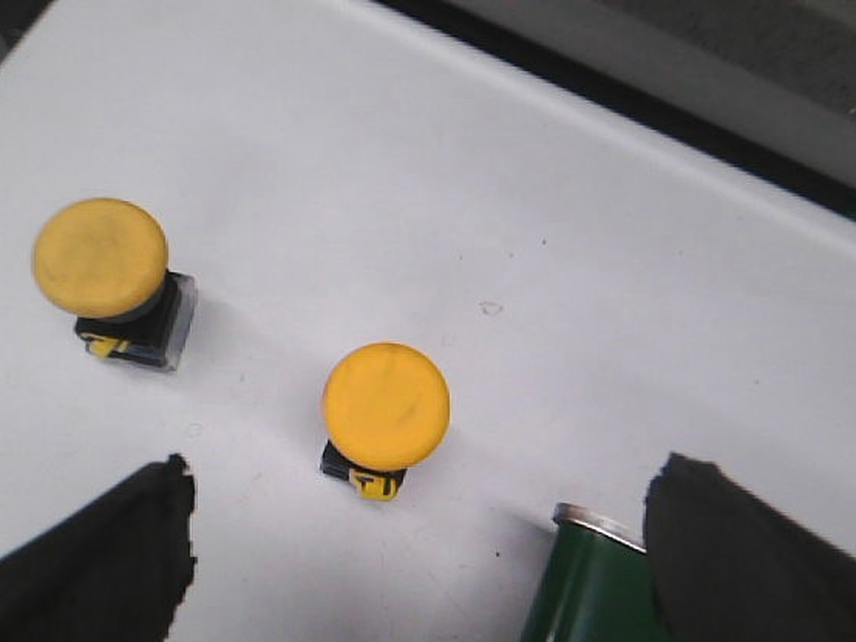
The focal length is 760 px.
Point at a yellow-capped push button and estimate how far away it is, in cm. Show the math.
Pixel: (101, 251)
Edges: (100, 198), (100, 317)
Size in the image = 317 − 198 = 119 px
Physical size ≈ 3.7 cm
Distance = focal length × physical size / size in the image = 760 × 3.7 / 119 = 23.6 cm
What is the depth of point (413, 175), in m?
0.33
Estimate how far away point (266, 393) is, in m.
0.29
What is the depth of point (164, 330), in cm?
26.4
